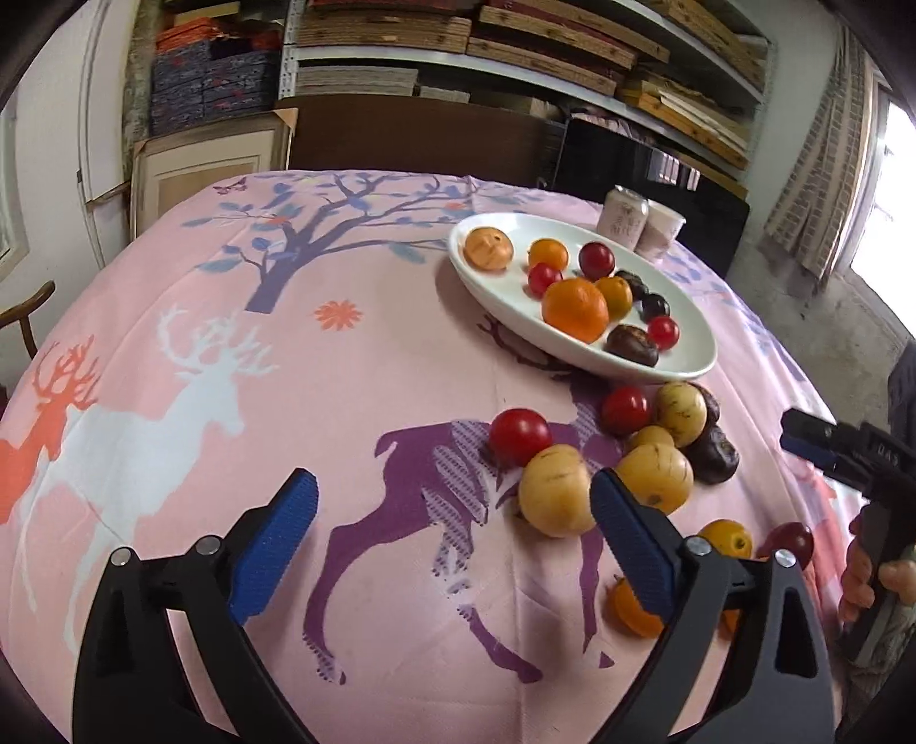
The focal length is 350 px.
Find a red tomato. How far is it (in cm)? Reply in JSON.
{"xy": [520, 432], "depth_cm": 15.8}
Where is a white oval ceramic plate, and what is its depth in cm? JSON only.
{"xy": [694, 360], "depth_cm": 24.2}
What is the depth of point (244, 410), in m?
0.164
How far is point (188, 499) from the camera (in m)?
0.121
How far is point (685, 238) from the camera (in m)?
1.120
